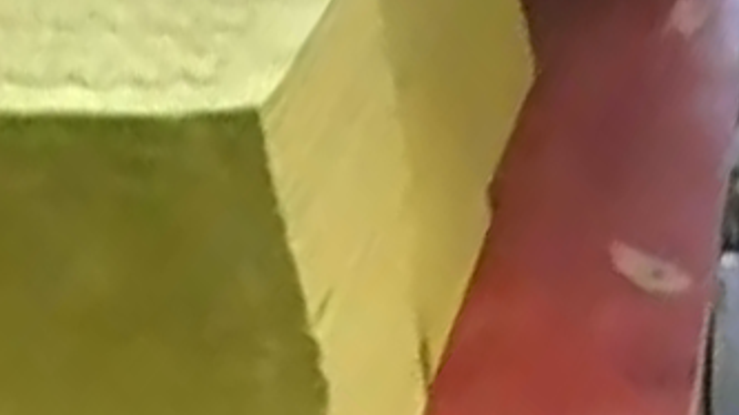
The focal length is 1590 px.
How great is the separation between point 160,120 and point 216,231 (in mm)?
38

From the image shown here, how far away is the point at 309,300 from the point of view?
0.474 m

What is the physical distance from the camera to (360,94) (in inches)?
21.10

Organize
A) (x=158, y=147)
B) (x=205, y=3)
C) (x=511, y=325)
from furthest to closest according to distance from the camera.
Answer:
(x=511, y=325), (x=205, y=3), (x=158, y=147)

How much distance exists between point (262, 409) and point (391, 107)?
127mm

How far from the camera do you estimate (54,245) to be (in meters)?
0.486

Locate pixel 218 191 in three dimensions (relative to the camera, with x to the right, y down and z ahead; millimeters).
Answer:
(-42, -4, 454)

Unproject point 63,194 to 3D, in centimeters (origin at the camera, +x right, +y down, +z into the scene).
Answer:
(-8.9, -0.4, 47.4)

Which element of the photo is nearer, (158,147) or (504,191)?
(158,147)

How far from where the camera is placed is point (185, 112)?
0.445 metres

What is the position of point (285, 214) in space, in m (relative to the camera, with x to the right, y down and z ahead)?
(-0.024, 0.002, 0.456)

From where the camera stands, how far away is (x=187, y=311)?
489mm

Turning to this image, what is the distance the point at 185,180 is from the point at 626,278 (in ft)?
0.941

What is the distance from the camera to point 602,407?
0.625 meters

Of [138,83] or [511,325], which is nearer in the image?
[138,83]

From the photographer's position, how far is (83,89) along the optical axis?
1.528 feet

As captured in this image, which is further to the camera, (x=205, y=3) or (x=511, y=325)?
(x=511, y=325)

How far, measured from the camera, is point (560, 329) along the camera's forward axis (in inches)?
25.89

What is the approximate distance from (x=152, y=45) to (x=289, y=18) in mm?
42

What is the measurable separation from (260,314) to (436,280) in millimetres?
164

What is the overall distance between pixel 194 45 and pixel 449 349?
21.6cm

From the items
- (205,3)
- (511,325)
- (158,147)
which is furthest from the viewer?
(511,325)

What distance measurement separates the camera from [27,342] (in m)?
0.513
